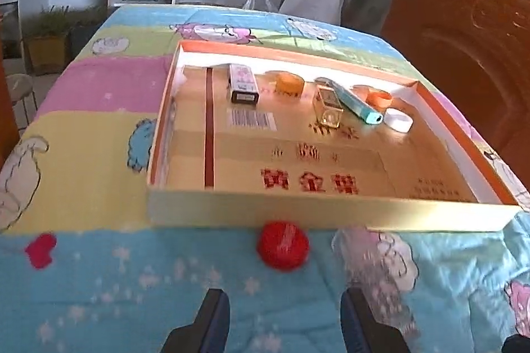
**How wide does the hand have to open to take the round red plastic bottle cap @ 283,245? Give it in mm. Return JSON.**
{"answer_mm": 29}

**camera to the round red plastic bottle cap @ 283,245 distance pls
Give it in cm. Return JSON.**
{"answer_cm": 19.6}

